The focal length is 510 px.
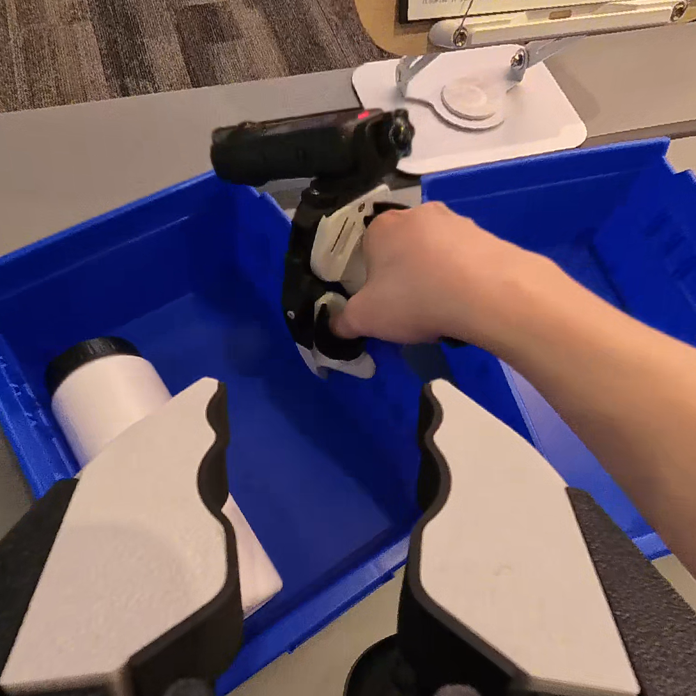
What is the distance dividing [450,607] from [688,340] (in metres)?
0.454

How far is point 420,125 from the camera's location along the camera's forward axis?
57.8cm

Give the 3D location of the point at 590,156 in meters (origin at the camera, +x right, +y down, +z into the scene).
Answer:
(0.188, -0.145, 0.434)

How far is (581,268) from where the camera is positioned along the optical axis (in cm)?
50.7

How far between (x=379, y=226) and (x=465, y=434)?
0.673 ft

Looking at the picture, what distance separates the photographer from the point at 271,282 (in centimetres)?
42.6

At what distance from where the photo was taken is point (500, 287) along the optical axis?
0.238 m

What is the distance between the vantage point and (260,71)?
1.753 meters

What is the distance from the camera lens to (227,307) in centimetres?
44.6

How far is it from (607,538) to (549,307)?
163 mm

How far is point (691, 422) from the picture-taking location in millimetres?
197

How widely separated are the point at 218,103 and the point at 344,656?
537 millimetres

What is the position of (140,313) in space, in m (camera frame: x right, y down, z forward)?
(-0.173, -0.026, 0.431)

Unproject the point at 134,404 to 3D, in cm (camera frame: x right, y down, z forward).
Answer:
(-13.9, 3.8, 32.7)

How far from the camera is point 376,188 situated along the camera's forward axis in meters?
0.312

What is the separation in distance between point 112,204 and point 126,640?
1.640ft

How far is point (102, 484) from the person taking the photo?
0.282ft
